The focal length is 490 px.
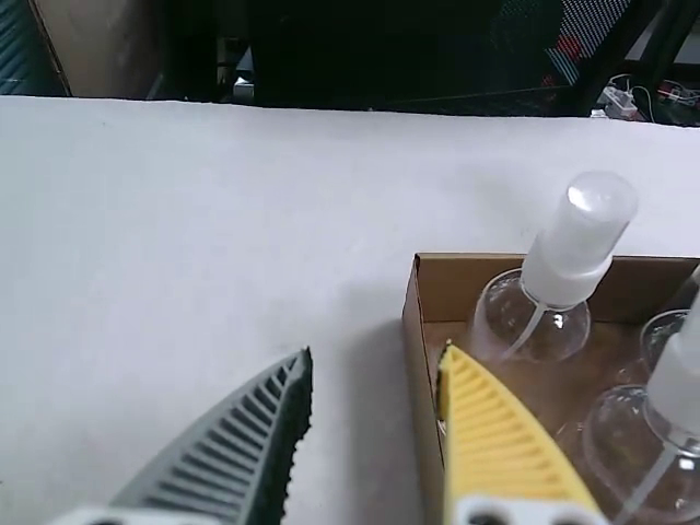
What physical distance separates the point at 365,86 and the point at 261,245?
393 mm

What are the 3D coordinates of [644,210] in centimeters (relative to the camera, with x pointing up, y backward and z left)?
(4.1, -37.2, -22.0)

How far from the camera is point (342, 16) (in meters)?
0.56

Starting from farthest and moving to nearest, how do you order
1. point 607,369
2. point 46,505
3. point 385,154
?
point 385,154
point 607,369
point 46,505

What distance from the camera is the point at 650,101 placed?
6.166ft

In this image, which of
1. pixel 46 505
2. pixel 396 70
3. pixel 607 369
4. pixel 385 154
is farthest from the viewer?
pixel 396 70

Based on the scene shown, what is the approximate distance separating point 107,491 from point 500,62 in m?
0.61

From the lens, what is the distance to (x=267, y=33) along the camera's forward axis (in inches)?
23.73

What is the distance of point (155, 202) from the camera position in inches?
13.87

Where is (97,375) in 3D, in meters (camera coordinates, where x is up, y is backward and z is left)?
(-0.057, -0.256, 0.131)

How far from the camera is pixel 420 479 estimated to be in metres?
0.23

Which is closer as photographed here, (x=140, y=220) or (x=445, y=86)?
(x=140, y=220)

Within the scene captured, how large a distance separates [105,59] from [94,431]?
1.21m

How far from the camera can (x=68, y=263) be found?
0.31 m

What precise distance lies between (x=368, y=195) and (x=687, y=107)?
204.1 centimetres

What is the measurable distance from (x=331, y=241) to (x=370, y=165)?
0.306 feet

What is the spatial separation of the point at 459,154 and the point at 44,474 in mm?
350

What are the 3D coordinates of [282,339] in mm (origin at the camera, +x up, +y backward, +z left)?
(-42, -276, 38)

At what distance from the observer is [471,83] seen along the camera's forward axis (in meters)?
0.64

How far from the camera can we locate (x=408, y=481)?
0.752 ft

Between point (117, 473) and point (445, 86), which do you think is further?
point (445, 86)

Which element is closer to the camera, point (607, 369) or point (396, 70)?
point (607, 369)

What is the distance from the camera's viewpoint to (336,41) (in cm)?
59.1
